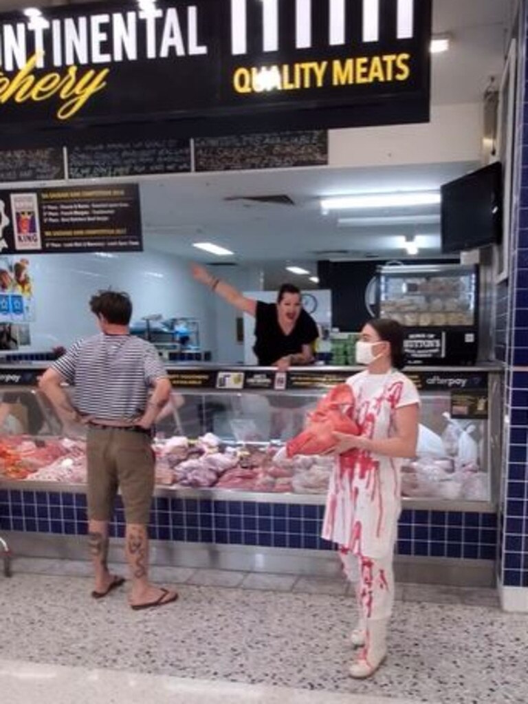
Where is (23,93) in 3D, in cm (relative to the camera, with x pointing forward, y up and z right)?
(276, 109, -102)

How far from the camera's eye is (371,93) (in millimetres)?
2463

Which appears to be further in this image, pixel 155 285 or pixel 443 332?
pixel 155 285

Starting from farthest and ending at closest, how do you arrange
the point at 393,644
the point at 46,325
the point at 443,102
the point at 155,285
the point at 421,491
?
the point at 155,285 → the point at 46,325 → the point at 443,102 → the point at 421,491 → the point at 393,644

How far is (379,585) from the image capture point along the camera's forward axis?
2.58m

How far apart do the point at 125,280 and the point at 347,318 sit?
4.74 meters

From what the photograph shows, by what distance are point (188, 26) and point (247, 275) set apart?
13.1 meters

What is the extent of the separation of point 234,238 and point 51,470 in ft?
22.6

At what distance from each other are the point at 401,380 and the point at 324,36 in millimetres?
1355

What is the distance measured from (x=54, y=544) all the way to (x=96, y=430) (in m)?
1.14

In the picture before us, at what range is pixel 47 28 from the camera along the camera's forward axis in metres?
2.72

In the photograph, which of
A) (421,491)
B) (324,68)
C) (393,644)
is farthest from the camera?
(421,491)

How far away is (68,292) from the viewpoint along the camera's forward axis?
8672 mm

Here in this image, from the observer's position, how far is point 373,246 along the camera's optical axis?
1149 centimetres

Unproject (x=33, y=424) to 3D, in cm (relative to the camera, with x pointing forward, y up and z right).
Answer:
(439, -49, -155)

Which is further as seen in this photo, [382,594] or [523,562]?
[523,562]

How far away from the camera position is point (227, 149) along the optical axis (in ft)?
17.3

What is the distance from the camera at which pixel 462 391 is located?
3.56m

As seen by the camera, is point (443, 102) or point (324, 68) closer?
point (324, 68)

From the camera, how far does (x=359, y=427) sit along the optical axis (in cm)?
262

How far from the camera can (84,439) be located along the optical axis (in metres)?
4.41

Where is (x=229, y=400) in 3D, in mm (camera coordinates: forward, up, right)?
(3977, -297, -207)

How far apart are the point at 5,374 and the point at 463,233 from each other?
314 cm
